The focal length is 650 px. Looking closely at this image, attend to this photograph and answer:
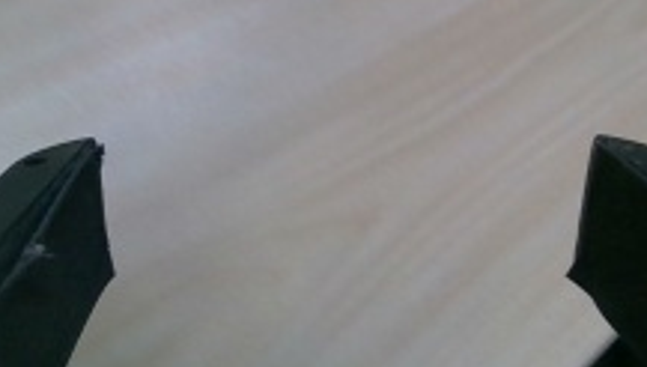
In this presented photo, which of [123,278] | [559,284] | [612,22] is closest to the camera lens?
[123,278]

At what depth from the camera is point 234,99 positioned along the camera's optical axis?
0.169 meters

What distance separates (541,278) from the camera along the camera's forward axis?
0.640 ft

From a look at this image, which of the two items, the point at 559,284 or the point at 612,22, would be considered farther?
the point at 612,22

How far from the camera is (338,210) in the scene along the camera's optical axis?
0.174 m

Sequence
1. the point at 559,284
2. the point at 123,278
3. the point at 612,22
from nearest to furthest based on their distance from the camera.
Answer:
the point at 123,278 < the point at 559,284 < the point at 612,22

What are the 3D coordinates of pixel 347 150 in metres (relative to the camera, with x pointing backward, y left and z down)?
(-0.179, -0.006, -0.009)

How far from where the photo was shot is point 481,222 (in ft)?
0.628

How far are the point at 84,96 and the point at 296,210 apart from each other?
0.198ft

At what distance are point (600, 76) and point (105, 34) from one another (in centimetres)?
16.6

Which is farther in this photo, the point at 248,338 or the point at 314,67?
the point at 314,67

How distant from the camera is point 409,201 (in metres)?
0.184

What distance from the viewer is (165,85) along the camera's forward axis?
163 mm

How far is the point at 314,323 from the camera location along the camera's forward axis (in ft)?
0.536

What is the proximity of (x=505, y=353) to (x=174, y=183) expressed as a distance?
0.101 metres

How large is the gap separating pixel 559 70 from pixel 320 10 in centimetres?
8.7

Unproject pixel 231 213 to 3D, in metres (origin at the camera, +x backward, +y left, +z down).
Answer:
(-0.161, 0.023, 0.007)

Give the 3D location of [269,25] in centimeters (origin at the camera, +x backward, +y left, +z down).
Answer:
(-17.9, 1.5, -4.5)

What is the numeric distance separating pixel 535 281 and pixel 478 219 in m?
0.024

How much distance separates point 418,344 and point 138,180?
8.3 centimetres

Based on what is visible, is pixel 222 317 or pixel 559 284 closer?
pixel 222 317

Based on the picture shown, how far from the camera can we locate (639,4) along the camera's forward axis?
0.246 meters

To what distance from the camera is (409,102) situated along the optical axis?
192 mm
